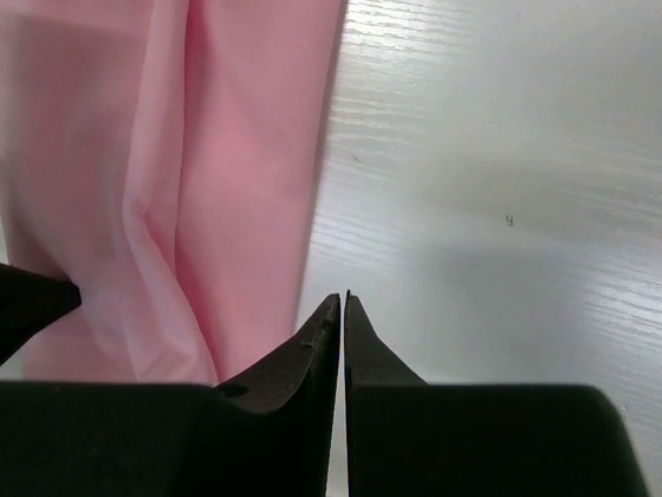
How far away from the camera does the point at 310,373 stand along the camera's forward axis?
86mm

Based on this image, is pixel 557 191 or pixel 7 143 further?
pixel 7 143

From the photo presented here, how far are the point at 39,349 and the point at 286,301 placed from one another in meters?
0.17

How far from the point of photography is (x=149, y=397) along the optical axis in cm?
3.5

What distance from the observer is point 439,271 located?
0.20 metres

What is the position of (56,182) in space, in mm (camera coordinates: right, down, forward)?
(-138, -33, 241)

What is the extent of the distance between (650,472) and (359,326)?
18.8cm

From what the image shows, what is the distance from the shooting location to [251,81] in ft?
0.63

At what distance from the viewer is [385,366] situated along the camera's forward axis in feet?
0.29

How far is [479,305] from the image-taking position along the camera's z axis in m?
0.20

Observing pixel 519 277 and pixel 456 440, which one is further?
pixel 519 277

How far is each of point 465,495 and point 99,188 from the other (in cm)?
24.2

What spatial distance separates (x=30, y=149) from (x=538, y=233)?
243 mm

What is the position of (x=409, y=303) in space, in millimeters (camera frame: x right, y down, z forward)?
(36, 25, 209)

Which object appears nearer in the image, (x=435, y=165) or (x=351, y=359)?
(x=351, y=359)

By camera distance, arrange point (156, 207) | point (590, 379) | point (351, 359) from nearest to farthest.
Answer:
point (351, 359), point (590, 379), point (156, 207)

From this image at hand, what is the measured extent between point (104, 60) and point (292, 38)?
8.8 cm

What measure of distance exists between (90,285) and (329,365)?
0.22 metres

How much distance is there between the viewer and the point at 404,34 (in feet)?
0.55

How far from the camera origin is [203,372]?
0.818ft

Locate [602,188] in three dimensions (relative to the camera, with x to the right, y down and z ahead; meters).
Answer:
(0.102, -0.022, 0.167)

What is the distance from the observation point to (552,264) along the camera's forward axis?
0.18 metres

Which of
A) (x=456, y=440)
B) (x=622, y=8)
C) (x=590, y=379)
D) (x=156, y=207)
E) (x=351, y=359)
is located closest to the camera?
(x=456, y=440)
